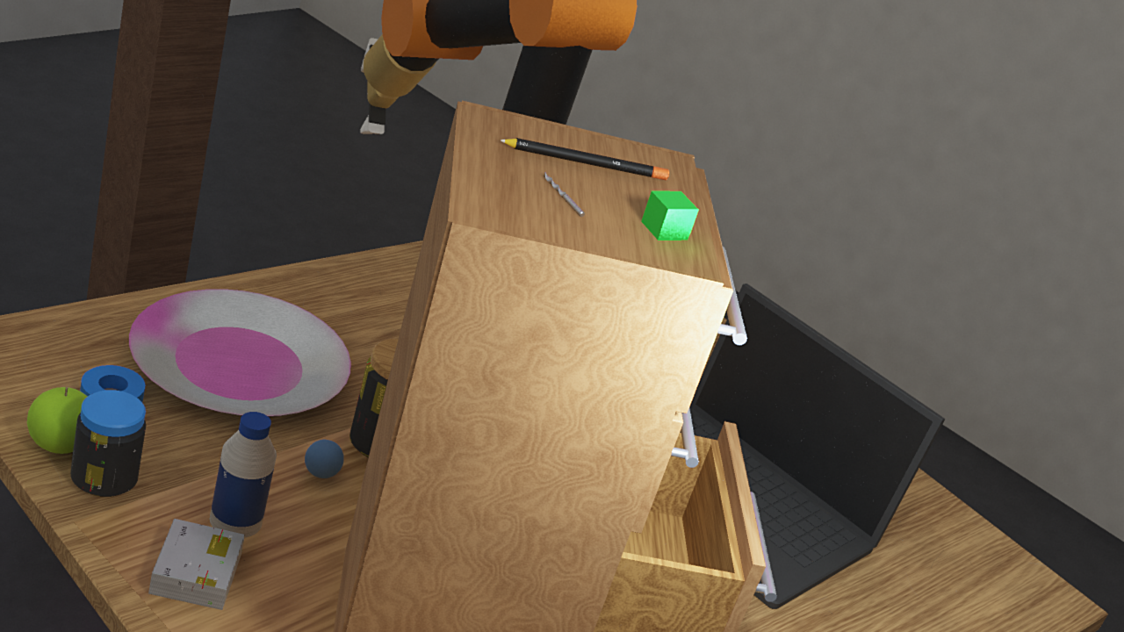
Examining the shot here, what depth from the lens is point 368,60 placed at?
188.5 cm

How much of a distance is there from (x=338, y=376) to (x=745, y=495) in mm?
605

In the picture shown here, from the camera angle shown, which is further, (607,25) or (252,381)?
(252,381)

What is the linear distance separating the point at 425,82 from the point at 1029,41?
6.799 ft

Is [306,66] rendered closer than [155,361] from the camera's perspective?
No

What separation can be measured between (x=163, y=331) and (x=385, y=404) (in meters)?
0.488

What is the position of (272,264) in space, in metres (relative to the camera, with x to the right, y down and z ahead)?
(-0.729, -0.129, 3.811)

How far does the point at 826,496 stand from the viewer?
1853mm

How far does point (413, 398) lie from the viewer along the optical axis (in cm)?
121.1

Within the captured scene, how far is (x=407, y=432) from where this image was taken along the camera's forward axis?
122.8 centimetres

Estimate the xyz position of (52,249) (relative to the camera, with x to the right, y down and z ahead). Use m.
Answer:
(-1.215, -0.158, 3.605)

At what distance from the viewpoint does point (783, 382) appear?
1874 mm

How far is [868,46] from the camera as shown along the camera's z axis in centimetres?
390.0

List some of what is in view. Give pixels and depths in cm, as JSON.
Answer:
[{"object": "ball", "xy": [324, 458], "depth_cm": 164.5}, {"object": "bottle", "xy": [244, 477], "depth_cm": 151.3}]

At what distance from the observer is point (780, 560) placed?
5.729 ft

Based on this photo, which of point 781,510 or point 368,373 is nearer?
point 368,373

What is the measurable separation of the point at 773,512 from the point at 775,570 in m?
0.110

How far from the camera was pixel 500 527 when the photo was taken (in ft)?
4.208
